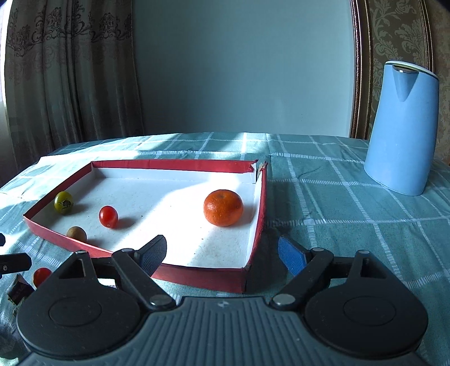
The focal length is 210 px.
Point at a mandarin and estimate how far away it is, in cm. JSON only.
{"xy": [223, 207], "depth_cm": 22.1}
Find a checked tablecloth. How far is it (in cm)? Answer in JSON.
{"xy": [337, 203], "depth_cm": 26.2}
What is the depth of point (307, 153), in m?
0.422
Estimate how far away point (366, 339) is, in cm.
3.3
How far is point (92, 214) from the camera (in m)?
0.259
